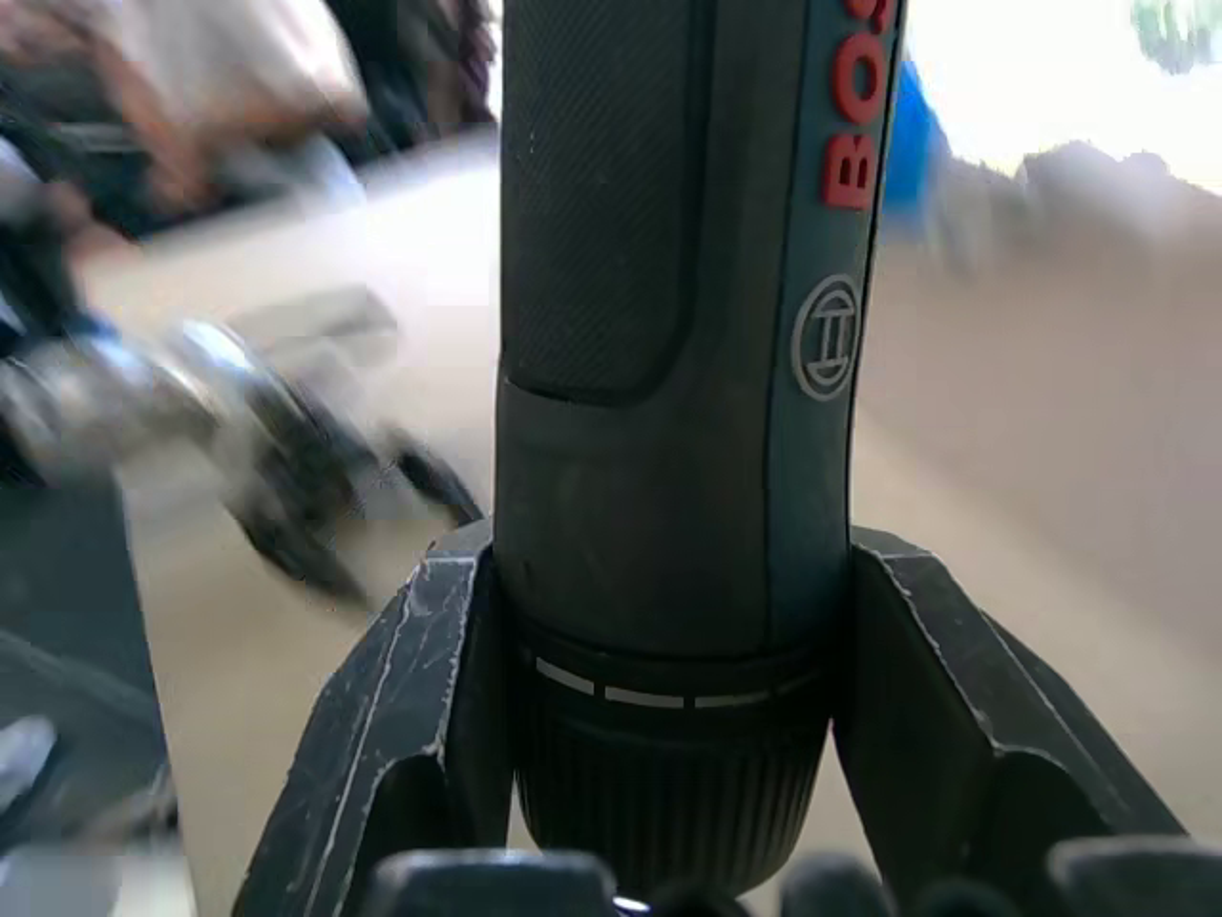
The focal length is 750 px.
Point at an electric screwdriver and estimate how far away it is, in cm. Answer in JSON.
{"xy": [694, 144], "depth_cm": 6.0}
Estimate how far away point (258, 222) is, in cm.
79.2
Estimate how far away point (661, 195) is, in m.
0.06
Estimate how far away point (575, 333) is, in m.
0.07
